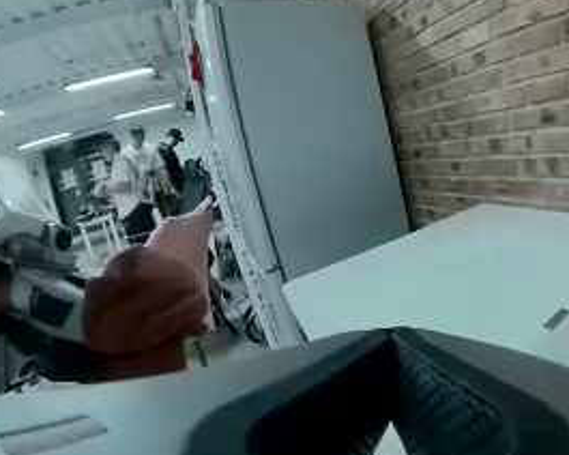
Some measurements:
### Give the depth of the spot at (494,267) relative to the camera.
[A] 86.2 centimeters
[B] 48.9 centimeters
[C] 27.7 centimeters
B

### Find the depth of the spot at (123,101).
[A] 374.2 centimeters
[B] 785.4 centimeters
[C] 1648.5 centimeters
A

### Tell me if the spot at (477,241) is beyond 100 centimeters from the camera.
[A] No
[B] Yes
A

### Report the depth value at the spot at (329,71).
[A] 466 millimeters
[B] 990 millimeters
B

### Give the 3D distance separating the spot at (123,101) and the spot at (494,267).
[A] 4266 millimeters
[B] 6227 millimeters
A

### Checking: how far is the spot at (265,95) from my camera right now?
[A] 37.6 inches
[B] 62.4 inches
A

